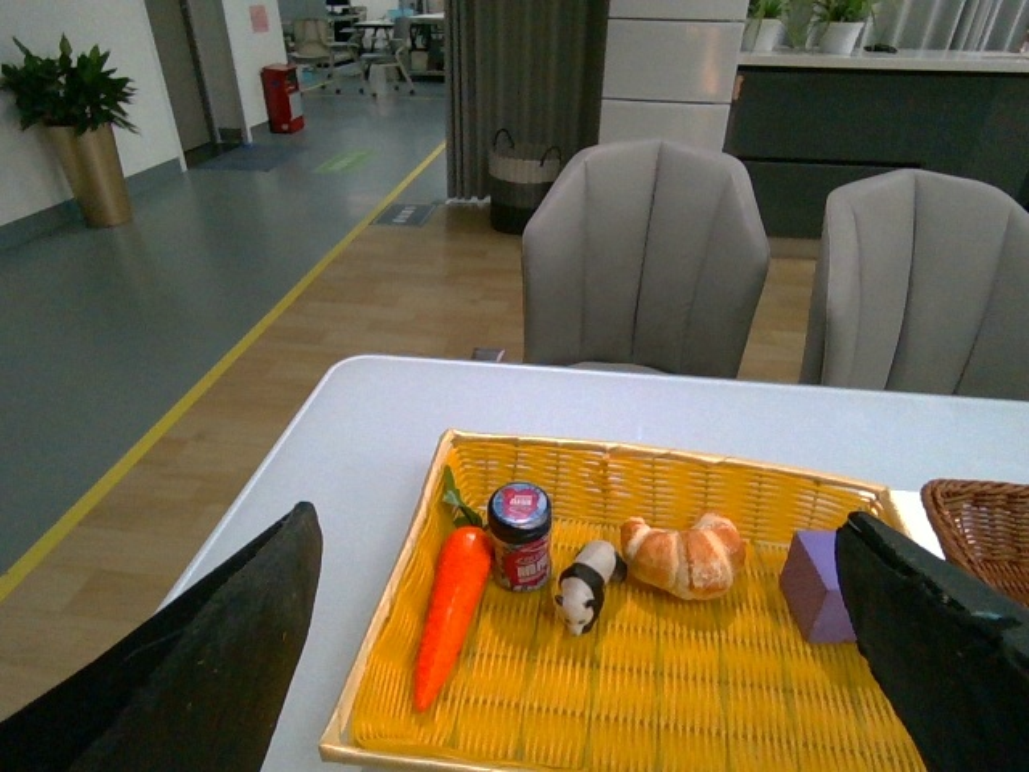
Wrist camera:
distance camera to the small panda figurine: 0.467 m
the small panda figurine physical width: 0.033 m
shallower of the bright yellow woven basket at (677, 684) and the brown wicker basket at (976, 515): The bright yellow woven basket
